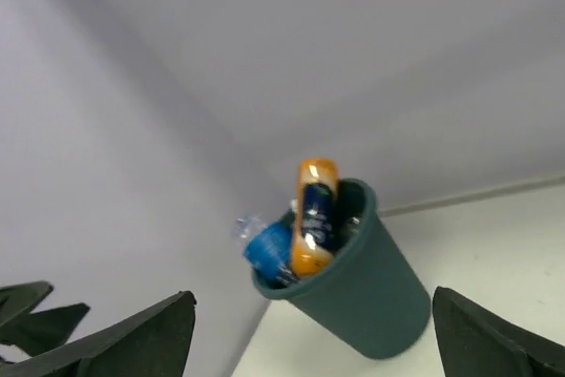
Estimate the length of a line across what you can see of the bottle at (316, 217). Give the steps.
Physical size ≈ 5.1 cm
Opposite edges: (295, 216), (331, 219)
Size in the image = sqrt((331 - 295)^2 + (219 - 216)^2) = 36 px
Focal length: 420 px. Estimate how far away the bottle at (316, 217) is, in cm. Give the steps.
Distance from the camera = focal length * physical size / size in the image = 420 * 5.1 / 36 = 59.5 cm
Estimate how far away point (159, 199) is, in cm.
86.6
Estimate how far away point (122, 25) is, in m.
0.829
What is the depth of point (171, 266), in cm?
87.9
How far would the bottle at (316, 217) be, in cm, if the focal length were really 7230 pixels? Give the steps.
Distance from the camera = focal length * physical size / size in the image = 7230 * 5.1 / 36 = 1024.2 cm
